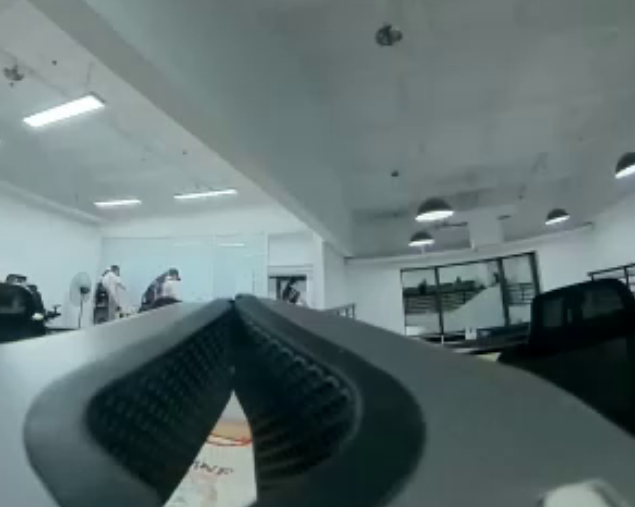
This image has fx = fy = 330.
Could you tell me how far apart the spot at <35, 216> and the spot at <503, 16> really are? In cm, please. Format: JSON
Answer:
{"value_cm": 788.3}
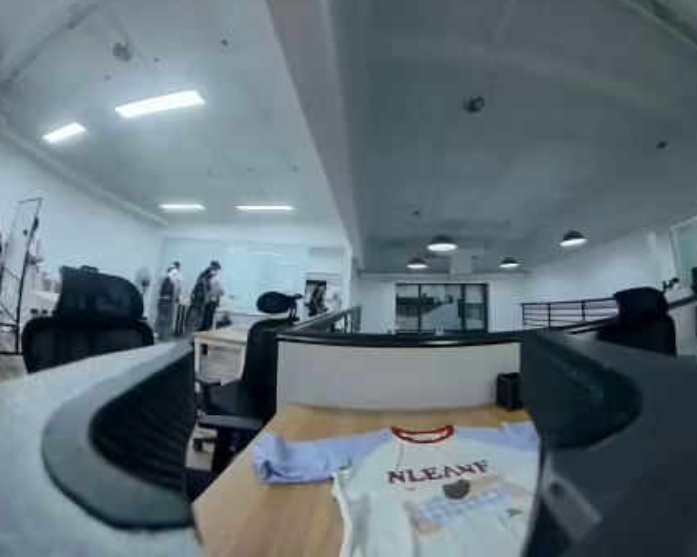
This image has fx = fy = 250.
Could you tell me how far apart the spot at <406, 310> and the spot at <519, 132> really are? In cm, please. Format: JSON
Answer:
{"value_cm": 522.6}
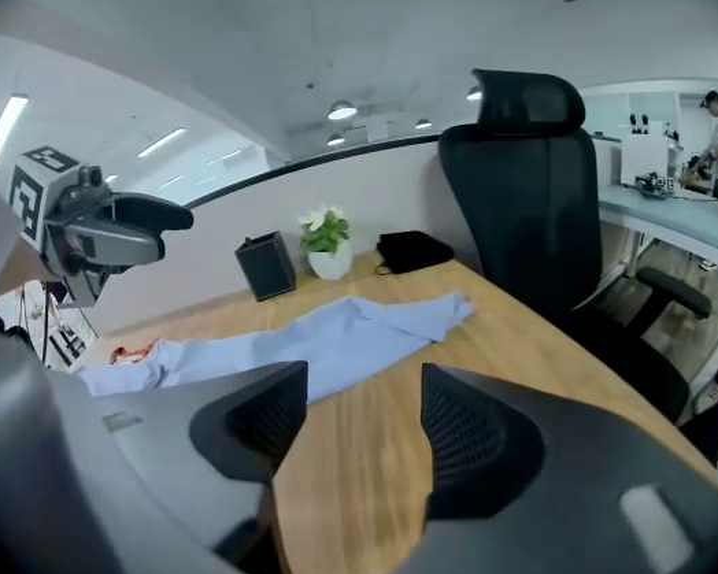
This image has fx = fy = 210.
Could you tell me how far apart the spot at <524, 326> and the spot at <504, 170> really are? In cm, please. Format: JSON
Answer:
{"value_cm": 36.4}
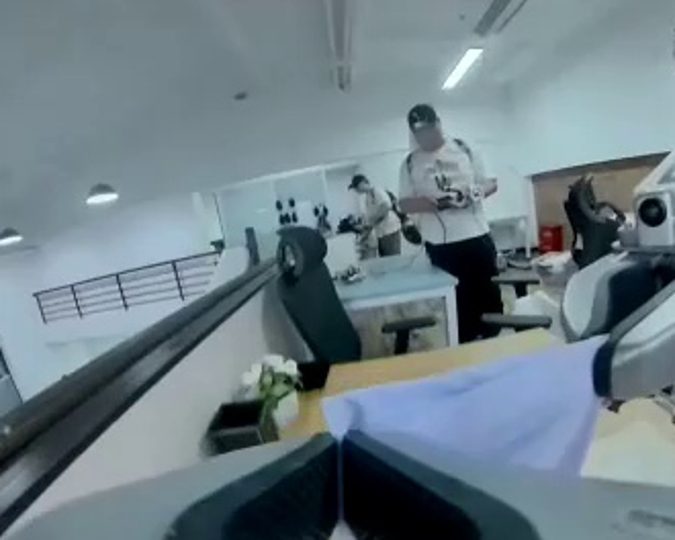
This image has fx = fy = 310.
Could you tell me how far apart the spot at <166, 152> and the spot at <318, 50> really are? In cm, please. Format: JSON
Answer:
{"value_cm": 289.9}
